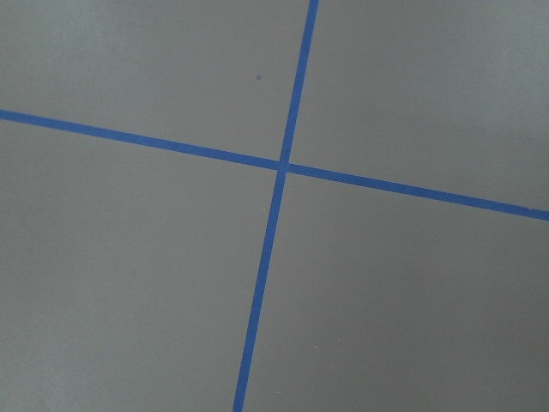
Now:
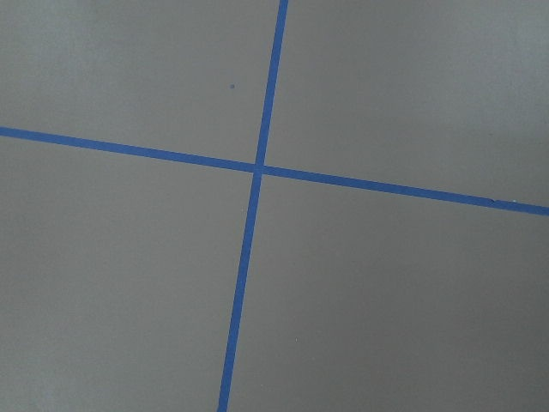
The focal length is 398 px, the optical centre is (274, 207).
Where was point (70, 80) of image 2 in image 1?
[89, 65]
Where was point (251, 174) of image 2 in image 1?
[275, 172]
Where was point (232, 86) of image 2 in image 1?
[259, 78]
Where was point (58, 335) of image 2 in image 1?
[70, 331]
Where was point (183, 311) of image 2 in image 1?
[199, 312]
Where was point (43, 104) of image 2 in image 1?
[59, 89]
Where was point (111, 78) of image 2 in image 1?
[131, 65]
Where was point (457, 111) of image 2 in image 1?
[495, 113]
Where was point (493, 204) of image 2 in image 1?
[528, 214]
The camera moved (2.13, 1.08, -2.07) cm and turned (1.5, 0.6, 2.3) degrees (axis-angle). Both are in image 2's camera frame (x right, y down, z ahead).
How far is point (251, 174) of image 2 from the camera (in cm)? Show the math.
In image 1: (275, 172)
Lens distortion: small
Without the rotation = (275, 172) rotated by (-1.5, -0.6, -2.3) degrees = (270, 183)
Shift in x = 270 − 251 = 19 px
Pixels from centre = 270 − 274 = -4 px
Depth = (focal length × move right − pixels from centre × move ahead) / shift = (398 × 2.13 − (-4) × (-2.07)) / 19 = (847.74 − 8.28) / 19 = 839.46 / 19 = 44.2 cm
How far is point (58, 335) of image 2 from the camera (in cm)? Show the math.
In image 1: (70, 331)
Lens distortion: small
Without the rotation = (70, 331) rotated by (-1.5, -0.6, -2.3) degrees = (68, 352)
Shift in y = 352 − 335 = 17 px
Pixels from centre = 352 − 207 = 145 px
Depth = (focal length × move down − pixels from centre × move ahead) / shift = (398 × 1.08 − 145 × (-2.07)) / 17 = (429.84 − (-300.15)) / 17 = 729.99 / 17 = 42.9 cm
